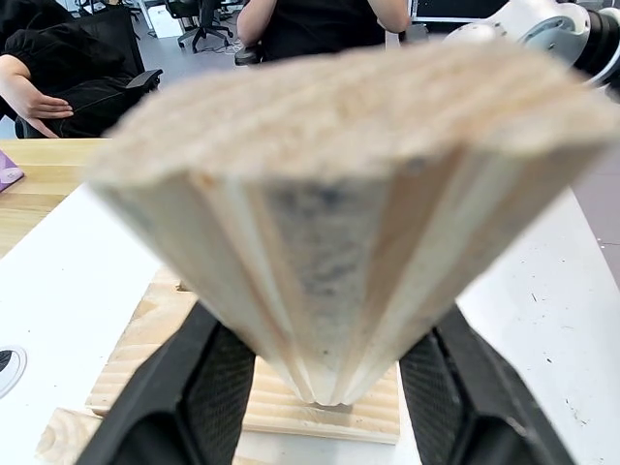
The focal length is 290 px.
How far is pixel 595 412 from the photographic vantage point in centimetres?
21.0

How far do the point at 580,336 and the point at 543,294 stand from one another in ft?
0.141

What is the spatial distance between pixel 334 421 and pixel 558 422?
16.6 centimetres

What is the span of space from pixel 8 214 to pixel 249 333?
0.535 metres

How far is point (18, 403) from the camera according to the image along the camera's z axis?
9.25 inches

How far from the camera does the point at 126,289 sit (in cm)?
30.1

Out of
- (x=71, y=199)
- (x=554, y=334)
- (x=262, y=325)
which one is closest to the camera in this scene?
(x=262, y=325)

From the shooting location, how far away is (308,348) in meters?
0.068

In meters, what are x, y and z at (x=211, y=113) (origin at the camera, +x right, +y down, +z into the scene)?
(-0.016, -0.021, 0.043)

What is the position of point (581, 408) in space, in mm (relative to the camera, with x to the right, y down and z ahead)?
(193, 113, 212)

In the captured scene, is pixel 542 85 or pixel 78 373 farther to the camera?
pixel 78 373

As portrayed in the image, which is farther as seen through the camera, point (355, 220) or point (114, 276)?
point (114, 276)

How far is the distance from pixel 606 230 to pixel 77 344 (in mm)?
544

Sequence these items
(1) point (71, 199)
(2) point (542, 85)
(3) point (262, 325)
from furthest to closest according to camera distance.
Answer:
(1) point (71, 199)
(3) point (262, 325)
(2) point (542, 85)

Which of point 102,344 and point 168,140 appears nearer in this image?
point 168,140

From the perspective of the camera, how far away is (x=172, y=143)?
40mm

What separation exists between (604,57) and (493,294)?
0.235 metres

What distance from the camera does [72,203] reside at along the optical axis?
0.392 m

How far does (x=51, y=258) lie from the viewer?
0.332 m

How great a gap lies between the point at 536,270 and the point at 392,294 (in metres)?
0.307

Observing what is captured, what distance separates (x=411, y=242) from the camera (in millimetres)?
43

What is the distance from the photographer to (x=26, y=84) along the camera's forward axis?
800 millimetres

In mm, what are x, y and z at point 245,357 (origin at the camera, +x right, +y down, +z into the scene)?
(-19, 27, 76)
